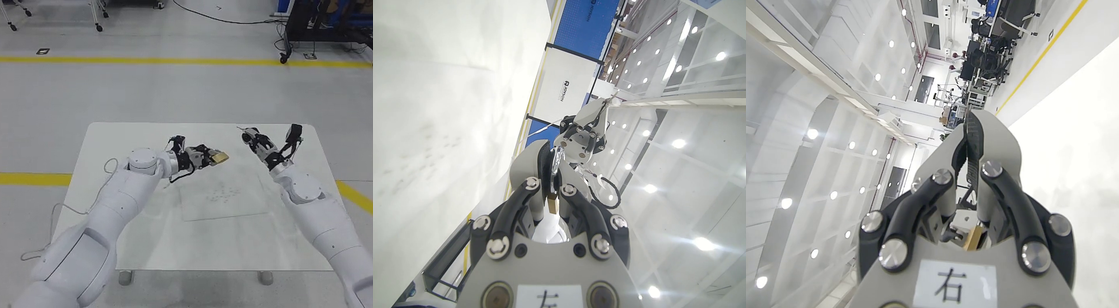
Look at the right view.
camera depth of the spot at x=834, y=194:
5.18 m.
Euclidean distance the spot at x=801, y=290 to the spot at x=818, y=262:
0.64 m.
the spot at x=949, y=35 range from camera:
6.17 m.
